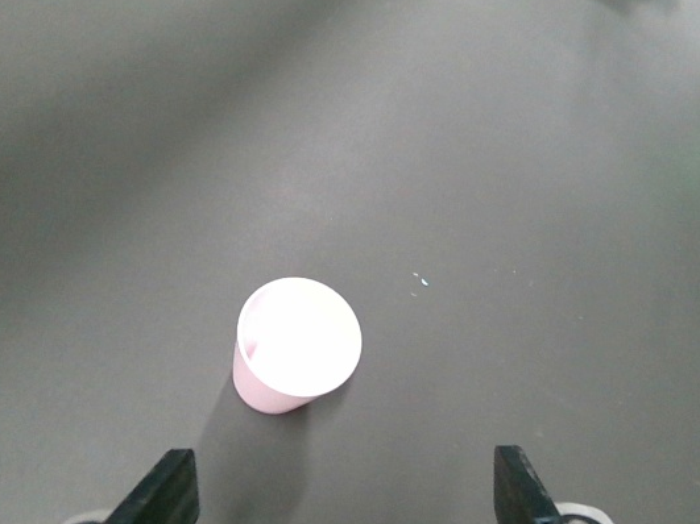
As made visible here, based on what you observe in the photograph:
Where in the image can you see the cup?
(297,345)

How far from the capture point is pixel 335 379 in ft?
0.99

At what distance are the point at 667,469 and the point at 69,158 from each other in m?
0.58

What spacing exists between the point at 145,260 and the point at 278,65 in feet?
0.87

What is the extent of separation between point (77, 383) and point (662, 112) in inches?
35.76

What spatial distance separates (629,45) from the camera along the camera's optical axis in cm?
90.3

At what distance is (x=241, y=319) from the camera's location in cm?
30.7

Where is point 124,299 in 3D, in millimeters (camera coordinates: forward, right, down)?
(362, -156, 27)

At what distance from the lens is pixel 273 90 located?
0.52 metres

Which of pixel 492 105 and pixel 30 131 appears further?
pixel 492 105

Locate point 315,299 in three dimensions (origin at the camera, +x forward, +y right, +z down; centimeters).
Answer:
(33.1, -2.2, 2.5)

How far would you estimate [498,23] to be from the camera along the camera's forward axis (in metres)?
0.76

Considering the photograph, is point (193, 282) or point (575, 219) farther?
point (575, 219)

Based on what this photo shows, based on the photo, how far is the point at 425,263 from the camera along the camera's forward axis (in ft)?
1.56

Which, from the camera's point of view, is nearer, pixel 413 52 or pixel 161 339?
pixel 161 339

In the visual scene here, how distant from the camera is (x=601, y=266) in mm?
568

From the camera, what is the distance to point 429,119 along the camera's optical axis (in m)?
0.59

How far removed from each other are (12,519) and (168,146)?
0.943 ft
